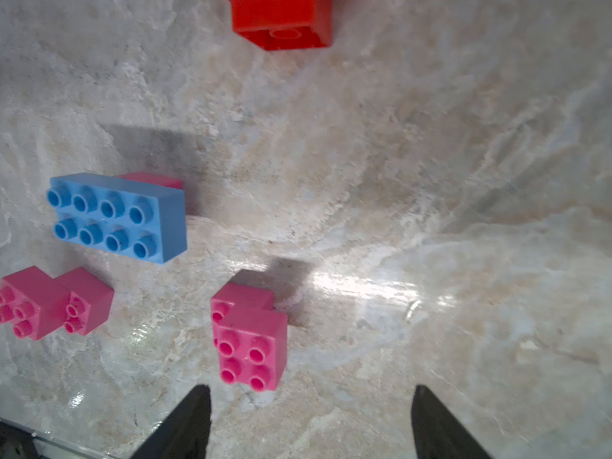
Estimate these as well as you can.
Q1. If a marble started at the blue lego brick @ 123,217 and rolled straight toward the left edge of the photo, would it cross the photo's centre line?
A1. no

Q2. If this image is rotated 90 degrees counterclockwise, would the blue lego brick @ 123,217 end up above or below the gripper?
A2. below

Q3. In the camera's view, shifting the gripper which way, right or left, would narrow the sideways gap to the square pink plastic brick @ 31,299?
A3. left

